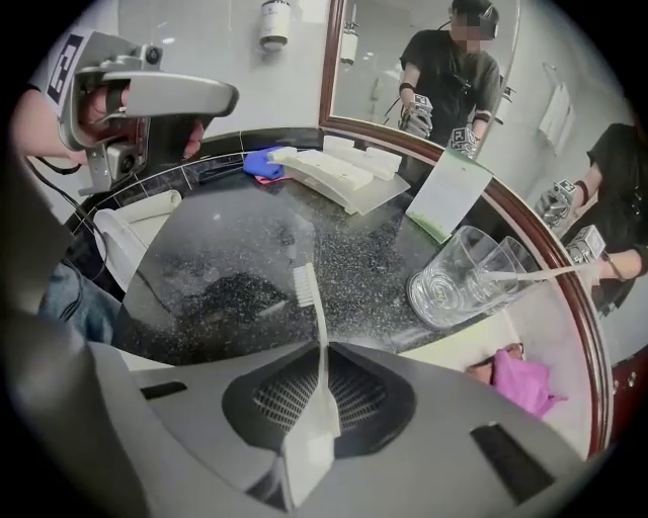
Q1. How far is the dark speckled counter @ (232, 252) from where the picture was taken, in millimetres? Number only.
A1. 191

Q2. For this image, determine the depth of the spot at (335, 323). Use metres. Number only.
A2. 0.15

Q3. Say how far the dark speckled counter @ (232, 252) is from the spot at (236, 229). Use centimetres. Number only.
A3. 5

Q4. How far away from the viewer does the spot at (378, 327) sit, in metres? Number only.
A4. 0.15

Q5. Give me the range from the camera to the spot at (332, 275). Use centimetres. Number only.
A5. 18

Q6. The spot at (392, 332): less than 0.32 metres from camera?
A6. Yes.

